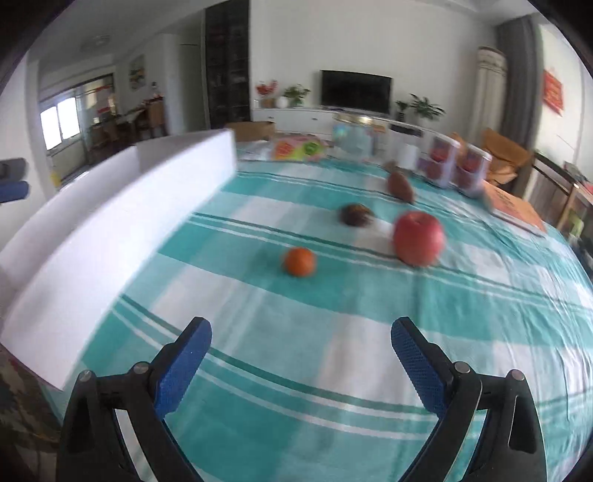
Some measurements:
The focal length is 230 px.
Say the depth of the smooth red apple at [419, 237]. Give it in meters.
Approx. 0.214 m
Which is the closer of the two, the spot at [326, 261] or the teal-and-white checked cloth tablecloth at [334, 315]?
The teal-and-white checked cloth tablecloth at [334, 315]
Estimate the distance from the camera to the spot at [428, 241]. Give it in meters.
Approx. 0.211 m
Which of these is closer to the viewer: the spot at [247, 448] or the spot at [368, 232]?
The spot at [247, 448]
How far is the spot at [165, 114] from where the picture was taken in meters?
Approx. 2.969 m
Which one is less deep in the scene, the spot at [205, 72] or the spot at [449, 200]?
The spot at [449, 200]
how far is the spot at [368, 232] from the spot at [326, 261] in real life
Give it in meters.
Approx. 0.080 m
